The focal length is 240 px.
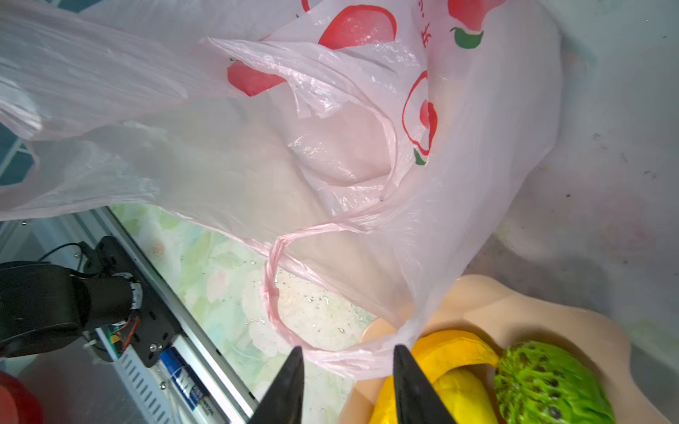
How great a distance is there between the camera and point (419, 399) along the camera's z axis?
67 mm

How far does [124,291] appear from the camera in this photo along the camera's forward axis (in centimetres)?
32.3

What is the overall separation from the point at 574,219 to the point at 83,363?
2.237 ft

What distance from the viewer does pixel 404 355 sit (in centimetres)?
8.6

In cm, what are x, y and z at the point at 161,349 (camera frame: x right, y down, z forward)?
(-24.9, 16.9, 32.8)

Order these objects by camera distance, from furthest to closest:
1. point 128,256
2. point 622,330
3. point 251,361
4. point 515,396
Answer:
point 128,256
point 251,361
point 622,330
point 515,396

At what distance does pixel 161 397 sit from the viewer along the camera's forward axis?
32.7 cm

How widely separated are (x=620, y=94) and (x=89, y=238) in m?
0.722

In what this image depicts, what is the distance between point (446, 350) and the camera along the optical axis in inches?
8.38

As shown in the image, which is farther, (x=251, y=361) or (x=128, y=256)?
(x=128, y=256)

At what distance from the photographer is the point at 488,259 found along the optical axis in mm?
255

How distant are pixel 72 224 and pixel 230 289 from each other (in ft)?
1.033

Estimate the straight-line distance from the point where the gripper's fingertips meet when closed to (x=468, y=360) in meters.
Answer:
0.175

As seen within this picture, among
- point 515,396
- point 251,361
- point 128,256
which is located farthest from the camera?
point 128,256

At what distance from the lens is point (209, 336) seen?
325mm

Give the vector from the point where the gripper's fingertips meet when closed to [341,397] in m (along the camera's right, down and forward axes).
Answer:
(-0.001, 0.141, 0.178)

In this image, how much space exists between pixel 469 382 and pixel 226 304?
0.293 m

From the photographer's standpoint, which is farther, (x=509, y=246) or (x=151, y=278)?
(x=151, y=278)

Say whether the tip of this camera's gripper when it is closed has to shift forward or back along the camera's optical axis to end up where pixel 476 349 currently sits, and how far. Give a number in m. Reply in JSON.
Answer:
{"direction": "forward", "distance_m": 0.117}

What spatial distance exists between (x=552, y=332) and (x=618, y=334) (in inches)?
1.46

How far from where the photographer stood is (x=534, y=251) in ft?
0.809

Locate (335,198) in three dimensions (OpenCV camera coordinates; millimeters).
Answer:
(-7, -21, 280)

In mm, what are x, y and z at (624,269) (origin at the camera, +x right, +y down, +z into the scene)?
(271, 46, 228)

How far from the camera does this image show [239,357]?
1.023 feet

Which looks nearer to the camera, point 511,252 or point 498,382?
point 498,382

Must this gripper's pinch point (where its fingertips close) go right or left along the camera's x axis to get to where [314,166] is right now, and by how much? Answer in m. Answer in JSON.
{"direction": "left", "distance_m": 0.034}

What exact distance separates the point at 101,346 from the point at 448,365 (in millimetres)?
478
